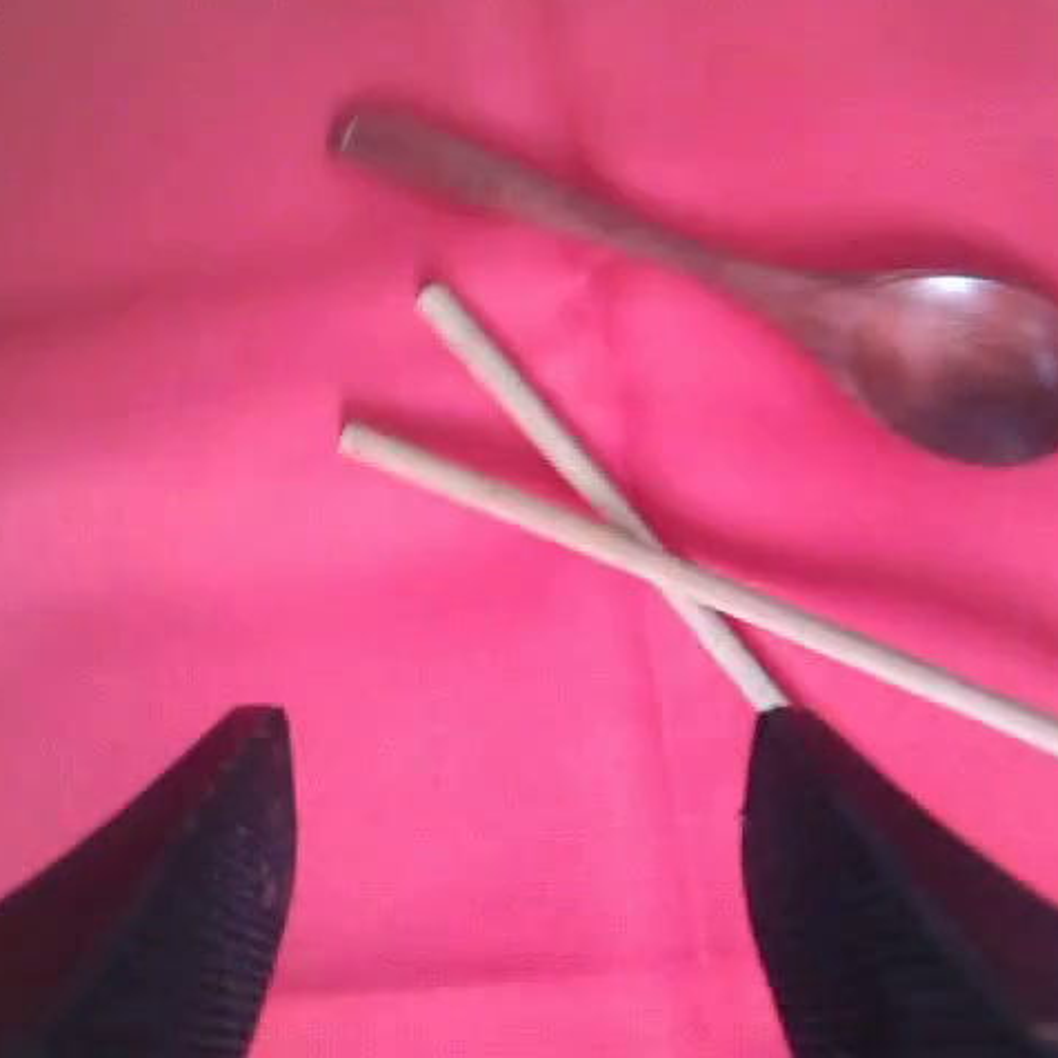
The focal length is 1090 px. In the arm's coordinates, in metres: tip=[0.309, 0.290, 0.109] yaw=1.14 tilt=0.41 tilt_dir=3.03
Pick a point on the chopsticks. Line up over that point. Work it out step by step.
Chopsticks: pixel (663, 572)
Spot straight below the gripper: (587, 654)
Gap right in the picture: about 0.017 m
Gap up in the picture: about 0.019 m
Picture right, in the arm's axes = (cos(yaw), sin(yaw)) = (cos(1.14), sin(1.14)) = (0.418, 0.909)
Picture up, in the arm's axes = (-sin(yaw), cos(yaw)) = (-0.909, 0.418)
Move = gap right * picture right + gap up * picture up = 0.017 * (0.418, 0.909) + 0.019 * (-0.909, 0.418) = (-0.010, 0.023) m
New position = tip + move = (0.309, 0.290) + (-0.010, 0.023) = (0.299, 0.313) m
Distance to move = sqrt((-0.010)^2 + 0.023^2) = 0.025 m
Already lined up (within 0.02 m)? 0.025 >= 0.02, so no
